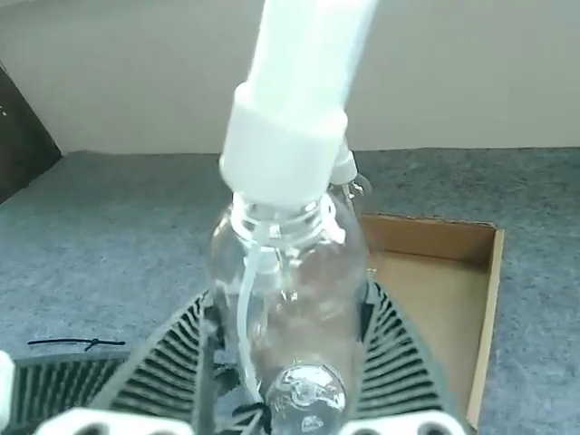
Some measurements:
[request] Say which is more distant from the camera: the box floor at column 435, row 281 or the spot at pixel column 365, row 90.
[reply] Farther: the spot at pixel column 365, row 90
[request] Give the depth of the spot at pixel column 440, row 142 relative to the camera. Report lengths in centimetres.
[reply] I'd say 47.1 cm.
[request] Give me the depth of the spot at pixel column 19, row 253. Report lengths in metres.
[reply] About 0.537 m from the camera.
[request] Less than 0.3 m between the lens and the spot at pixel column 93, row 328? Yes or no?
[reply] no
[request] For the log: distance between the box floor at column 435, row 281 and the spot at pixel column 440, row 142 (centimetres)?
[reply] It's about 19.9 cm.
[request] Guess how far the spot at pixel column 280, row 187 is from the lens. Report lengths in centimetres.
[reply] 8.5 cm.
